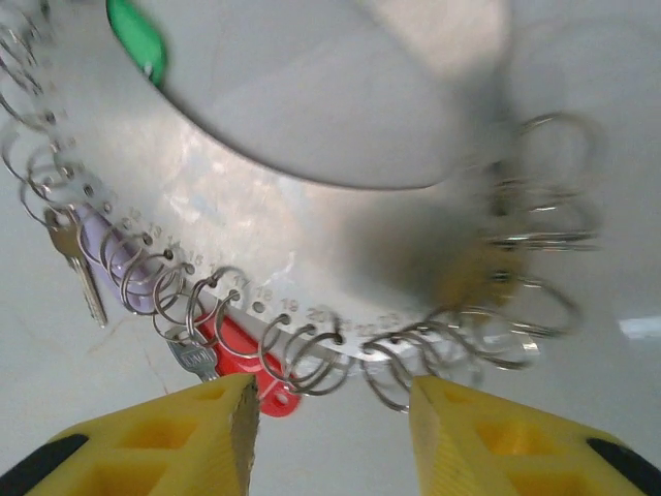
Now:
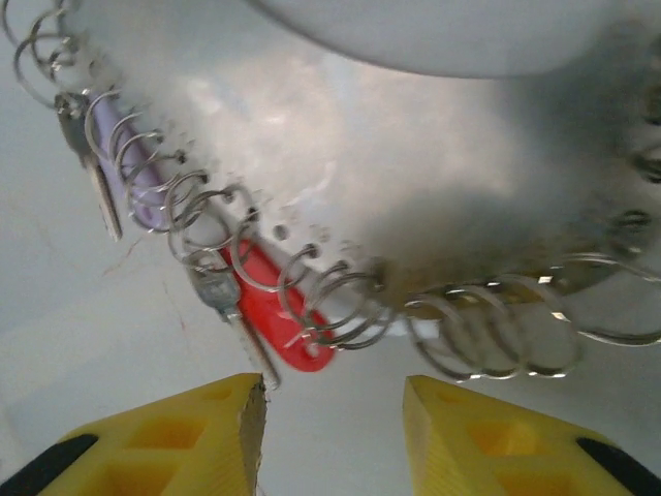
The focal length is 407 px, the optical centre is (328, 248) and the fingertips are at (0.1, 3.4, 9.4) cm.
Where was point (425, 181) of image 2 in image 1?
[363, 262]
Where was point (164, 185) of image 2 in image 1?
[149, 277]
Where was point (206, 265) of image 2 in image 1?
[184, 338]
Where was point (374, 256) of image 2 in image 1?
[333, 318]
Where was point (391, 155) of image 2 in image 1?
[336, 245]
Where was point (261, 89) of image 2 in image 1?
[232, 202]
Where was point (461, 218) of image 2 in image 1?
[392, 286]
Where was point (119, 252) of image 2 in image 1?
[102, 334]
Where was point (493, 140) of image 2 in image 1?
[405, 231]
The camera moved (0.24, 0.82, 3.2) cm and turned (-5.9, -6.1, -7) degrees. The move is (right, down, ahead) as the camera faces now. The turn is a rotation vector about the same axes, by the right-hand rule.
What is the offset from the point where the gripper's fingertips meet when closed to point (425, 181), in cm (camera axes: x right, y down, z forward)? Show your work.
In image 1: (363, 262)
Lens distortion: small
With the camera's turn undone = (363, 262) rotated by (5.9, 6.1, 7) degrees = (408, 227)
Shift in y = 227 - 181 = 46 px
Pixels from centre = 227 - 248 = -21 px
Depth = (focal length × move down - pixels from centre × move ahead) / shift = (407 × 0.82 - (-21) × 3.2) / 46 = (333.74 - (-67.2)) / 46 = 400.94 / 46 = 8.7 cm
Right of the camera = (x - centre x) × depth / focal length = (425 - 328) × 8.7 / 407 = 2.1 cm
Down from the camera = (y - centre y) × depth / focal length = (181 - 248) × 8.7 / 407 = -1.4 cm
Offset = (right, down, depth) - fingertips = (2.1, -1.4, 8.7) - (0.1, 3.4, 9.4) = (2.0, -4.8, -0.7) cm
Would closing now pinch that exact spot? no
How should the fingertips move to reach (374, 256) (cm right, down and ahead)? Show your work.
In image 1: (333, 318)
Lens distortion: small
With the camera's turn undone = (333, 318) rotated by (5.9, 6.1, 7) degrees = (370, 279)
Shift in y = 279 - 256 = 23 px
Pixels from centre = 279 - 248 = 31 px
Depth = (focal length × move down - pixels from centre × move ahead) / shift = (407 × 0.82 - 31 × 3.2) / 23 = (333.74 - 99.2) / 23 = 234.54 / 23 = 10.2 cm
Right of the camera = (x - centre x) × depth / focal length = (374 - 328) × 10.2 / 407 = 1.2 cm
Down from the camera = (y - centre y) × depth / focal length = (256 - 248) × 10.2 / 407 = 0.2 cm
Offset = (right, down, depth) - fingertips = (1.2, 0.2, 10.2) - (0.1, 3.4, 9.4) = (1.1, -3.2, 0.8) cm
Would closing now pinch that exact spot? no
